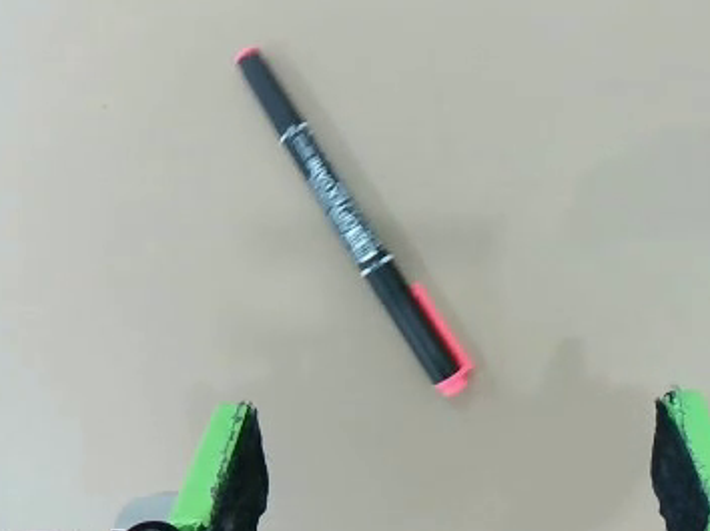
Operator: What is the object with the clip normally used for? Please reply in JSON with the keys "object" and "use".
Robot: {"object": "pen or marker", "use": "writing or marking"}
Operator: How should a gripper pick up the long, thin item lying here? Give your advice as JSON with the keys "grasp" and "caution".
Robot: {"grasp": "close the fingers across the middle of the barrel, from either side", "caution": "grip gently so that it doesn't roll or slip away"}
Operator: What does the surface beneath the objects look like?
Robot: It is a plain, smooth-looking beige surface.
Operator: Quick one: depth of the spot at (67, 25)? Tell me briefly.
Robot: Close to 26.0 cm.
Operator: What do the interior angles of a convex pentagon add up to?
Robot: They add up to 540 degrees.
